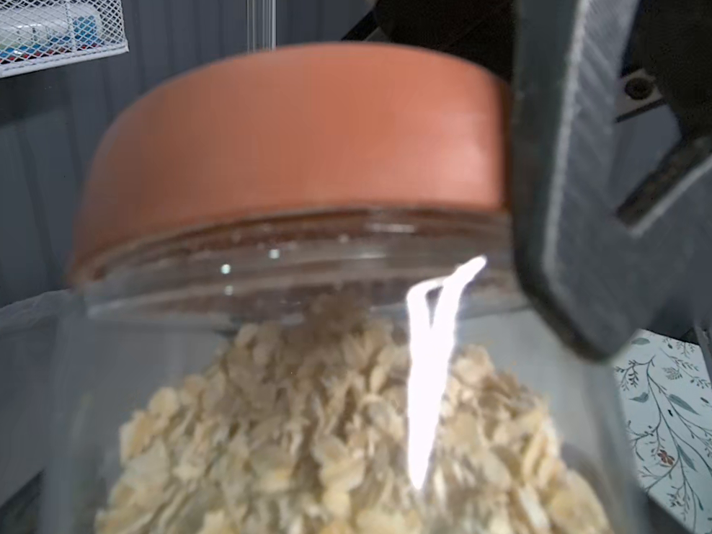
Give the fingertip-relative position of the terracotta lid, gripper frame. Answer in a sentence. From the current fingertip position, the terracotta lid is reached by moving 0.2 centimeters right, 7.1 centimeters up and 1.2 centimeters back.
